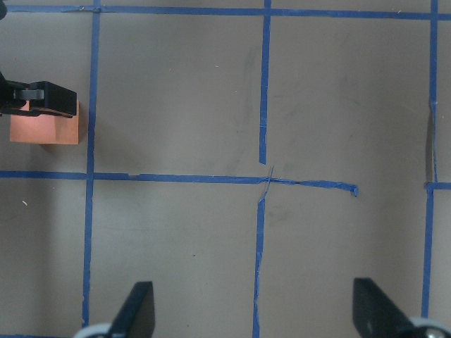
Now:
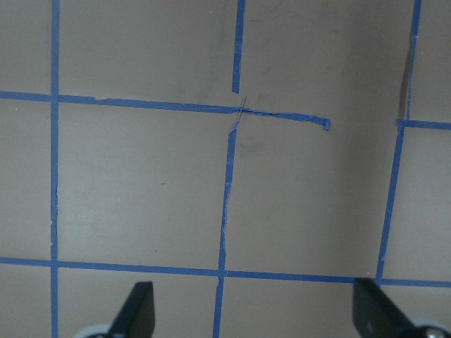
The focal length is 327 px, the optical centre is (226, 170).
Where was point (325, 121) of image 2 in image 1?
[353, 187]
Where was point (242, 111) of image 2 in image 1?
[269, 181]
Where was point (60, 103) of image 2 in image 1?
[95, 181]
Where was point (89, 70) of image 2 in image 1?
[123, 148]
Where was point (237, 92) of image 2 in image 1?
[264, 163]
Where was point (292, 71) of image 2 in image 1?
[316, 141]
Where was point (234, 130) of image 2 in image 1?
[263, 200]
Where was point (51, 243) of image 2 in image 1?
[83, 321]
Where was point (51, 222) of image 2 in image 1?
[83, 299]
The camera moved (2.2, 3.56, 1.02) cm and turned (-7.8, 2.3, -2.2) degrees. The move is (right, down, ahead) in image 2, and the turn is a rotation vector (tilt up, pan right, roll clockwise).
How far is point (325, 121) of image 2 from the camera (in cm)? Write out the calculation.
Match in image 1: (353, 187)
Lens distortion: small
With the camera's turn undone = (353, 187) rotated by (7.8, -2.3, 2.2) degrees = (338, 147)
Shift in y = 147 - 121 = 26 px
Pixels from centre = 147 - 170 = -23 px
Depth = (focal length × move down - pixels from centre × move ahead) / shift = (327 × 3.56 - (-23) × 1.02) / 26 = (1164.12 - (-23.46)) / 26 = 1187.58 / 26 = 45.7 cm
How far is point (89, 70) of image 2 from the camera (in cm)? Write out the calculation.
Match in image 1: (123, 148)
Lens distortion: small
With the camera's turn undone = (123, 148) rotated by (7.8, -2.3, 2.2) degrees = (108, 98)
Shift in y = 98 - 70 = 28 px
Pixels from centre = 98 - 170 = -72 px
Depth = (focal length × move down - pixels from centre × move ahead) / shift = (327 × 3.56 - (-72) × 1.02) / 28 = (1164.12 - (-73.44)) / 28 = 1237.56 / 28 = 44.2 cm
